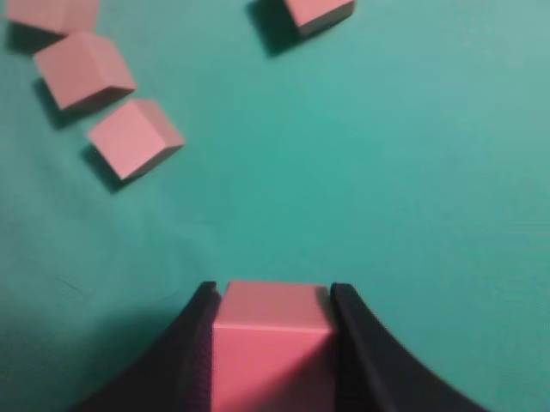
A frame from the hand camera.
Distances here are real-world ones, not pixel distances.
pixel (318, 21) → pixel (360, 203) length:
9.9 centimeters
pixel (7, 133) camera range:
25.3 centimeters
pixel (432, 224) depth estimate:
23.4 centimeters
